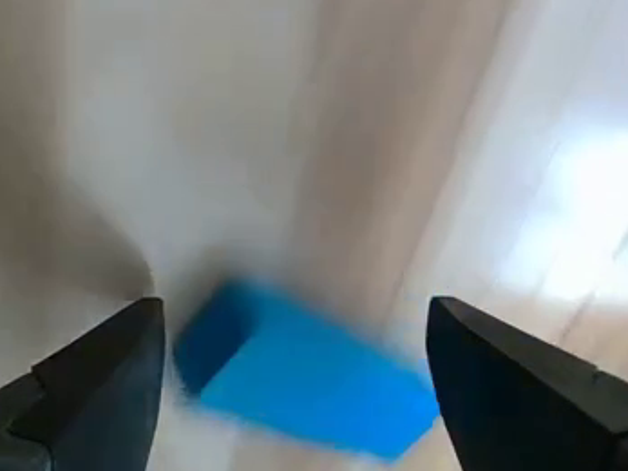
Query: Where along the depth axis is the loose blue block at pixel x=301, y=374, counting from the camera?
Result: I'd estimate 125 millimeters.
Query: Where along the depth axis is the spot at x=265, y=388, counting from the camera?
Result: I'd estimate 121 millimeters.
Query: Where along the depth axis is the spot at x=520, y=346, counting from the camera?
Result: I'd estimate 88 millimeters.
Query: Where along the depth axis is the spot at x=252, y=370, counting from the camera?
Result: I'd estimate 116 millimeters.
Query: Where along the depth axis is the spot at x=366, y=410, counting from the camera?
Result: I'd estimate 143 millimeters.
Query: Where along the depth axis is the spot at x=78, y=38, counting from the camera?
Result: I'd estimate 76 millimeters.
